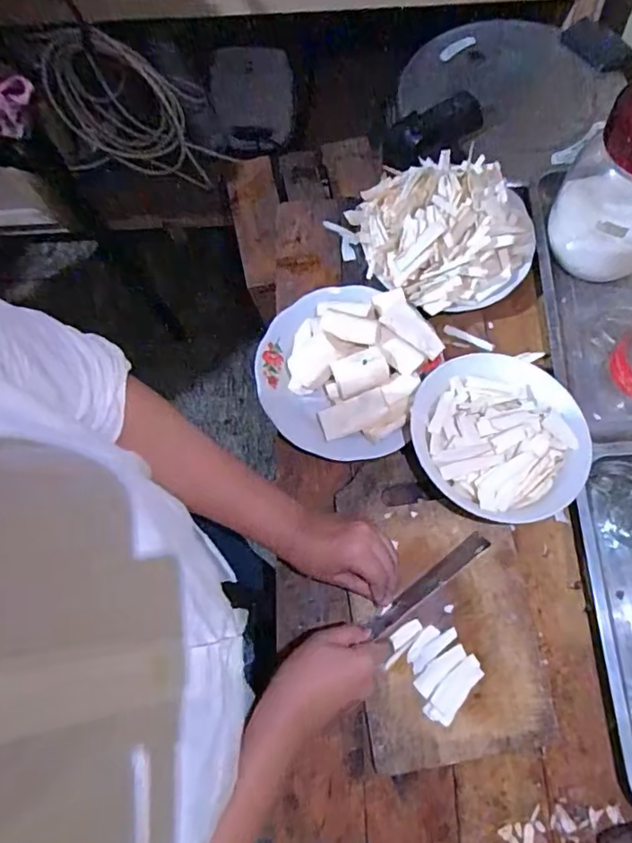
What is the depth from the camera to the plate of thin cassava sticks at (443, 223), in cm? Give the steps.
Edges: (344, 261), (506, 179)
Physical size parallel to the image plane ≈ 22.0 cm
Size in the image = √((506 − 344)² + (261 − 179)²) = 182 px
Focal length ≈ 560 px
Distance from the camera = focal length × physical size ÷ size in the image = 560 × 22.0 ÷ 182 = 67.7 cm
